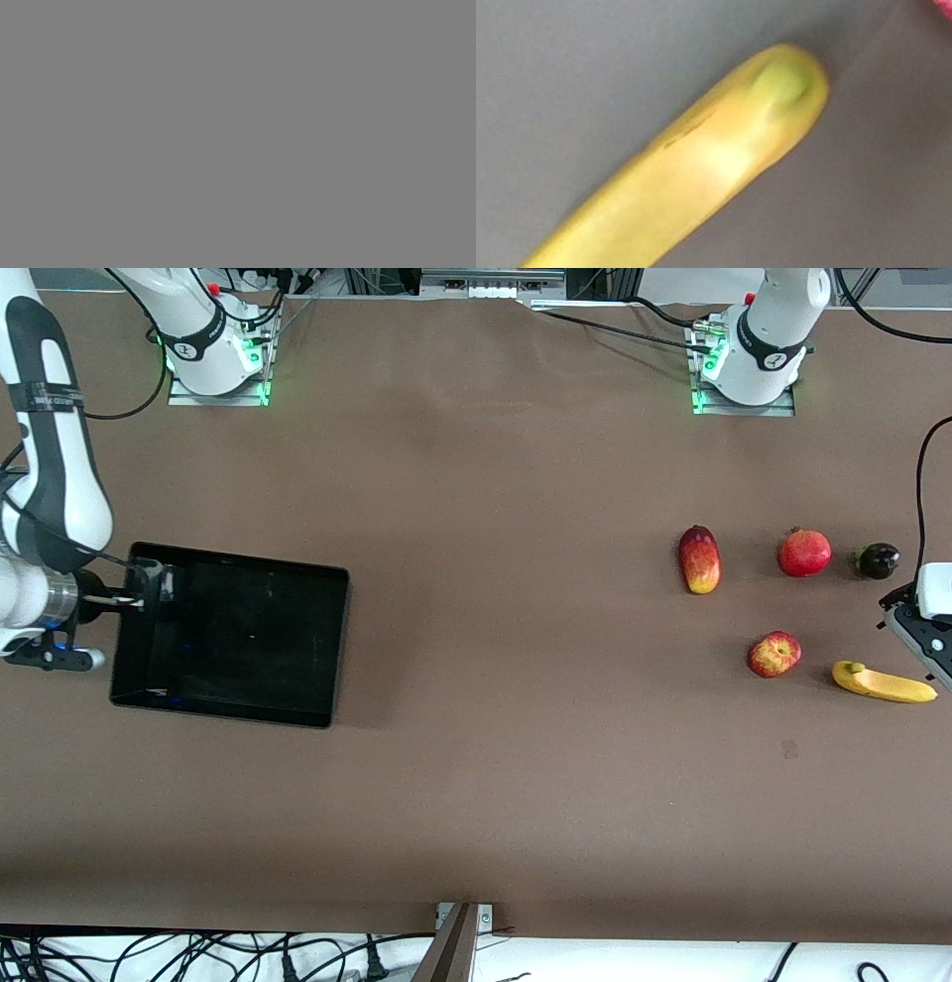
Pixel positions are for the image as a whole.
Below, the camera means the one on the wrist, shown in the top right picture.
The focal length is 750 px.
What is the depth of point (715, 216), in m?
0.33
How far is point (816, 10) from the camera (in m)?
0.32
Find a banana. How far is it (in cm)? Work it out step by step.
Position in the image: (654, 209)
Edge pixels: (618, 172), (677, 242)
Apparent size = √((677 - 618)² + (242 - 172)²) = 92 px
True size ≈ 3.6 cm
Depth = focal length · true size / apparent size = 750 · 3.6 / 92 = 29.3 cm
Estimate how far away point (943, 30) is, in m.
0.32
